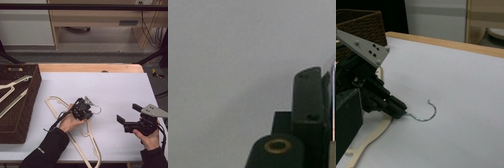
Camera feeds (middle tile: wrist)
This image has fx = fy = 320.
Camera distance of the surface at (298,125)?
2.8 in.
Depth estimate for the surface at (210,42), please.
That's 4.8 in.
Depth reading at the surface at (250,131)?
Looks like 4.3 in.
